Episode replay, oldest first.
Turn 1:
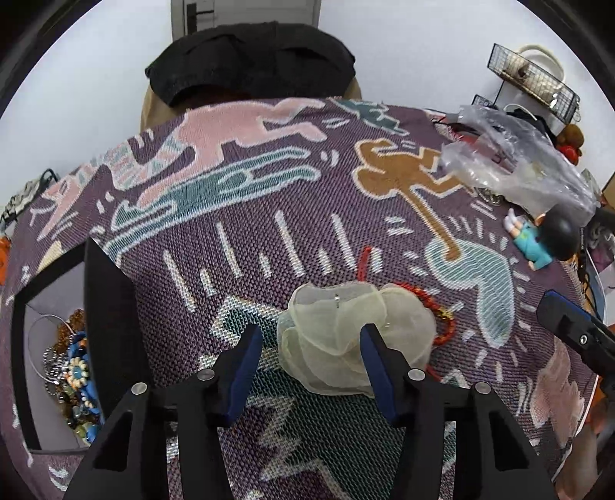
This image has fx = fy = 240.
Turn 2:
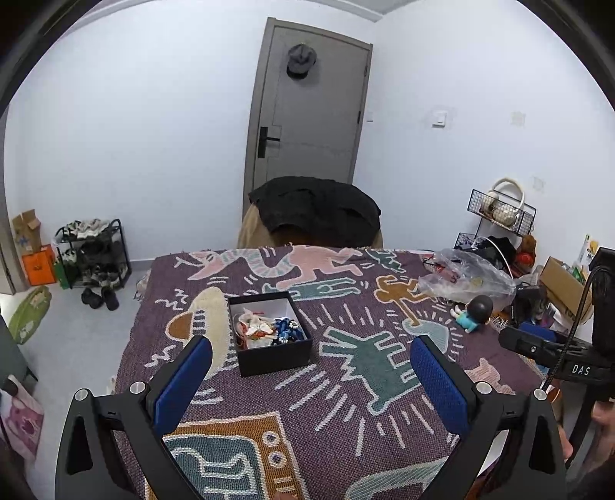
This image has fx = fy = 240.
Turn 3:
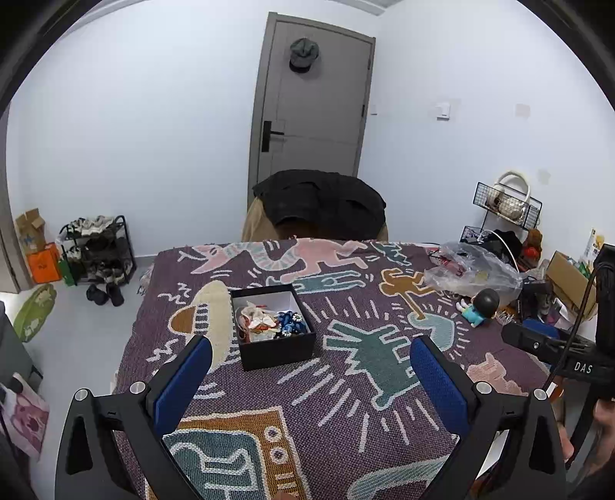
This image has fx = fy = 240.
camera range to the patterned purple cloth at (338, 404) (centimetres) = 27.5
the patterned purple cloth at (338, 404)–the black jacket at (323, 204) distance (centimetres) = 67.4
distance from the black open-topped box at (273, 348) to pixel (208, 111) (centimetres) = 168.3
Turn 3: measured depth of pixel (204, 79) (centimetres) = 112.9
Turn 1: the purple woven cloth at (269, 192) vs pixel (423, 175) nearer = purple woven cloth at (269, 192)
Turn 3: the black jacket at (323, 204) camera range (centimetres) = 81.5
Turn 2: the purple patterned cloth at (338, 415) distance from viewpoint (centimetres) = 26.8
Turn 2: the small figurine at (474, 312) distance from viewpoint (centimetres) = 41.4
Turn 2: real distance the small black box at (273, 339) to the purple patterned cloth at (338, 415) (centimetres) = 14.4
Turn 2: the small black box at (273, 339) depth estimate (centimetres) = 33.0
